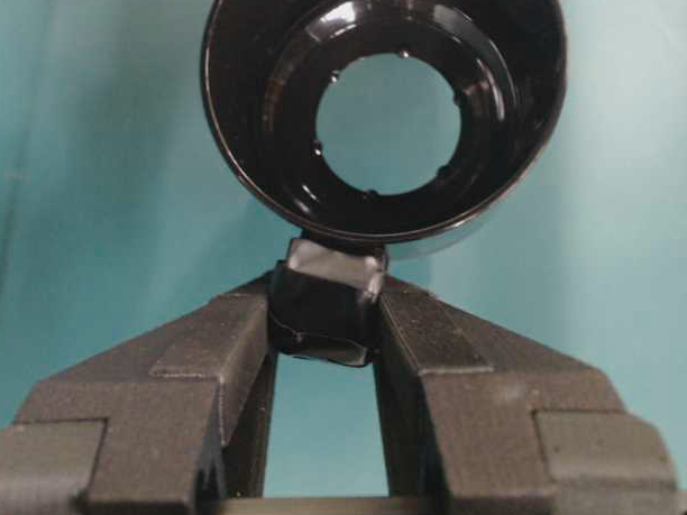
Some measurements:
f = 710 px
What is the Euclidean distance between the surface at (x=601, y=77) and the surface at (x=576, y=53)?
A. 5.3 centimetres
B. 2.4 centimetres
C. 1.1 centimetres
C
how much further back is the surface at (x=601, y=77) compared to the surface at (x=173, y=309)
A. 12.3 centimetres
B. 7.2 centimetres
B
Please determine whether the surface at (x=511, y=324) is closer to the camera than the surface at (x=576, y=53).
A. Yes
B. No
A
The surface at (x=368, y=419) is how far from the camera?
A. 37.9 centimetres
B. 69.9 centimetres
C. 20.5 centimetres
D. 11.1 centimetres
C
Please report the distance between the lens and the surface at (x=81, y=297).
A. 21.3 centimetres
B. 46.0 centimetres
A
